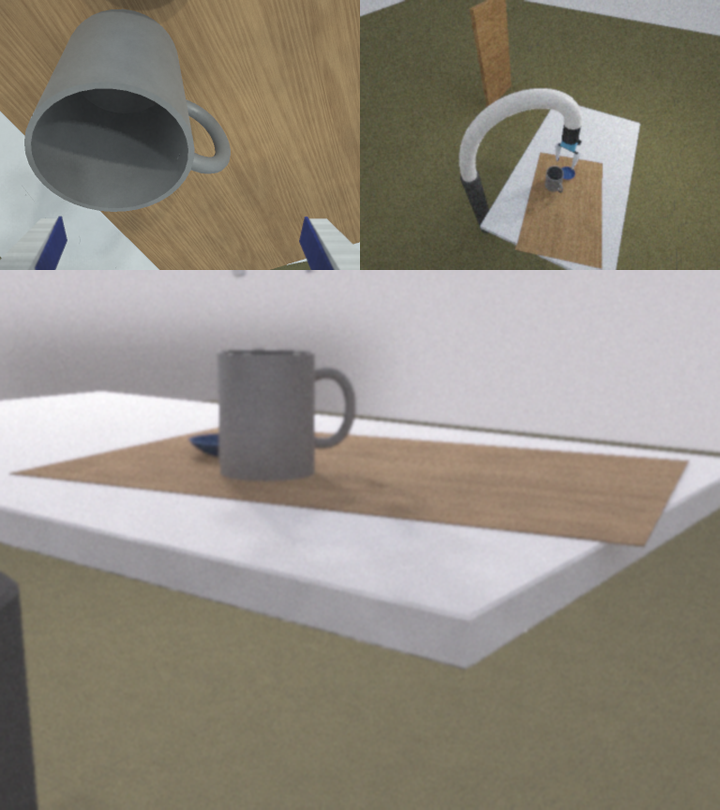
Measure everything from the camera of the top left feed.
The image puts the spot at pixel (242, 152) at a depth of 300 millimeters.
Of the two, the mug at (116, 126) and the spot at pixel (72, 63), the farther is the mug at (116, 126).
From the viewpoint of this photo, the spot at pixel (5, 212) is 325 millimeters away.
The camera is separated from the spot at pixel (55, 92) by 141 millimeters.
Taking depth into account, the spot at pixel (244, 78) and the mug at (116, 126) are 103 millimeters apart.
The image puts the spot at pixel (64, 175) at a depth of 182 millimeters.
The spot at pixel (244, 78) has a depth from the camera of 255 millimeters.
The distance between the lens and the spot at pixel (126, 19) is 203 millimeters.
